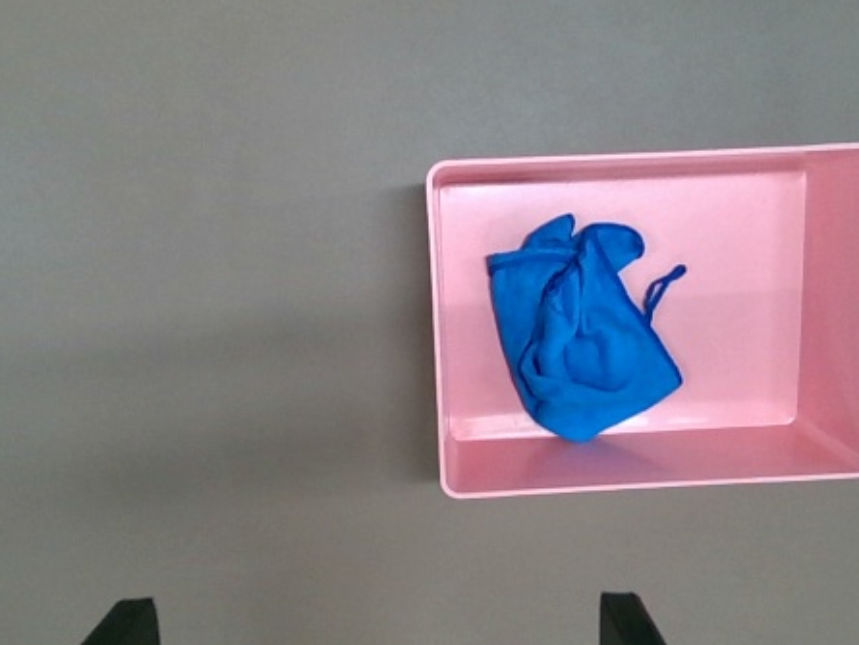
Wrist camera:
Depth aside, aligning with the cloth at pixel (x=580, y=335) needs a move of 13cm to the right and 1cm up.
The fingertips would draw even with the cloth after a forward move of 43cm.
